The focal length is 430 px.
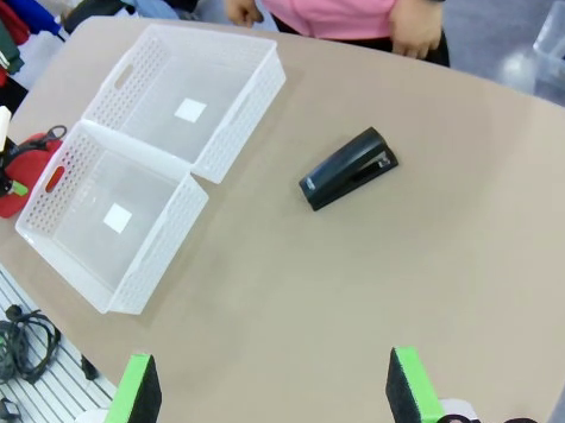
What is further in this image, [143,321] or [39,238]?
[39,238]

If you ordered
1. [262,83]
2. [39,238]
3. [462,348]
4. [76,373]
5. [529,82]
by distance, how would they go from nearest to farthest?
[462,348]
[262,83]
[39,238]
[76,373]
[529,82]

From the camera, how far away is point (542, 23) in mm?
1532

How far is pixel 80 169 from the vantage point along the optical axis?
693mm

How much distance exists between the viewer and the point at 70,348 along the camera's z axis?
0.753 meters

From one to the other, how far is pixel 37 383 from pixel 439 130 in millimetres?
879

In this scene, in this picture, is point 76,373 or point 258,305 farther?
point 76,373

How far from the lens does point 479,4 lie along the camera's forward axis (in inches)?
66.19

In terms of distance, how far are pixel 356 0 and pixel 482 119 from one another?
29.8 centimetres

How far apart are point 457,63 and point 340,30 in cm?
108.7

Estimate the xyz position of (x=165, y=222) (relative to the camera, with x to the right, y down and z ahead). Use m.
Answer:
(-0.146, 0.013, 0.528)

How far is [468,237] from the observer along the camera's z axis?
0.450m

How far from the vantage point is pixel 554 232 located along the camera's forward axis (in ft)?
1.361

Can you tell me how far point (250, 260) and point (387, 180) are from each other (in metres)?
0.195

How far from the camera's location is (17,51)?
5.092ft

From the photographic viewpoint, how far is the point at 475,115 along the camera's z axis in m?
0.501

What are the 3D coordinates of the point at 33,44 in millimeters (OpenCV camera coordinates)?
(-2014, -1406, 2956)

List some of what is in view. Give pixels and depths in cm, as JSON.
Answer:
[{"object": "stapler", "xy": [350, 166], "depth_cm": 48.6}]
